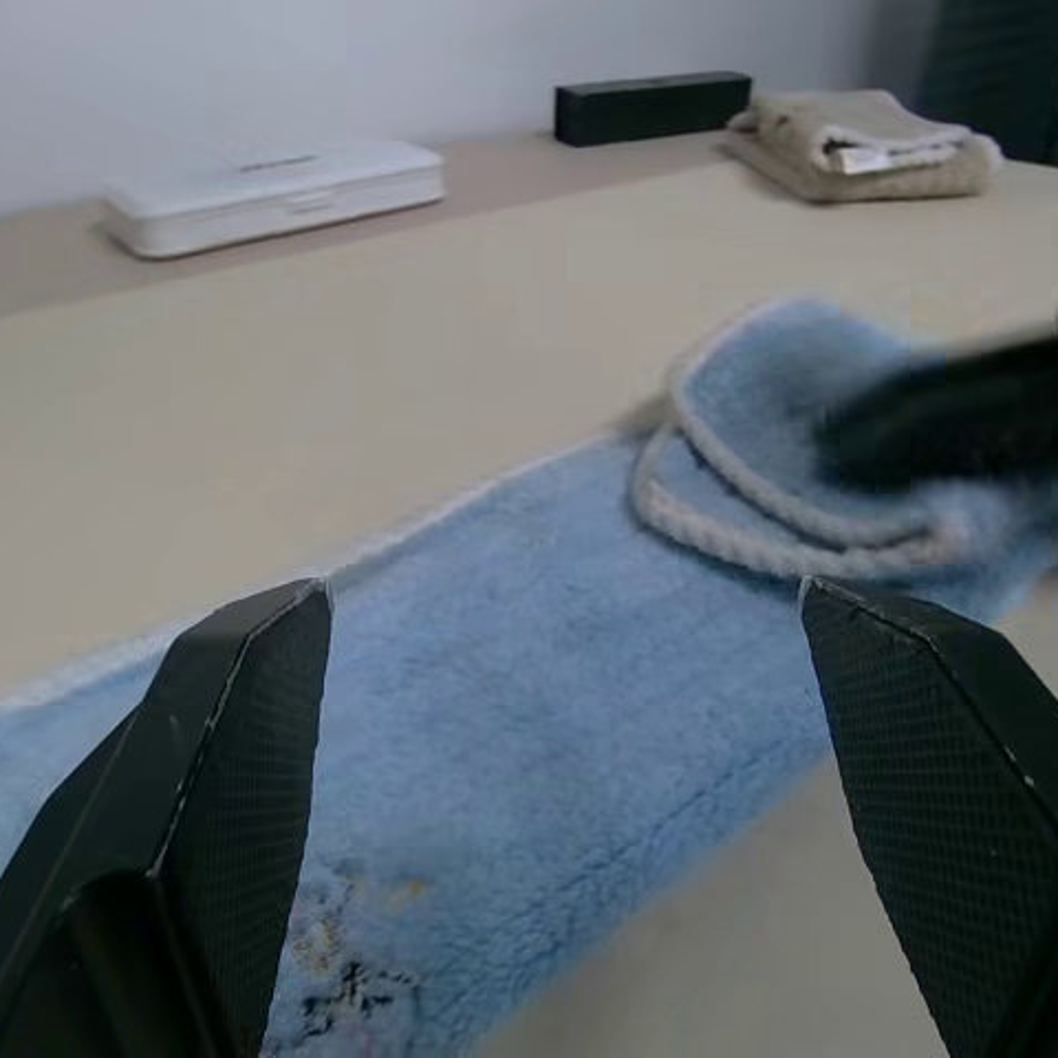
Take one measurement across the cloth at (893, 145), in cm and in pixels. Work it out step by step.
Actual size ≈ 17.0 cm
Opposite edges: (730, 149), (995, 143)
Apparent size = √((995 - 730)² + (149 - 143)²) = 265 px
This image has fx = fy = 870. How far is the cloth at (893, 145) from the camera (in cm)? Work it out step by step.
Depth = focal length · actual size / apparent size = 870 · 17.0 / 265 = 55.8 cm
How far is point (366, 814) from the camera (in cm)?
16.4
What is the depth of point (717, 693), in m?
0.190
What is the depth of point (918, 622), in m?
0.081
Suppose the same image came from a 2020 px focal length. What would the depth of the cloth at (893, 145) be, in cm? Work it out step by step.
Depth = focal length · actual size / apparent size = 2020 · 17.0 / 265 = 129.6 cm
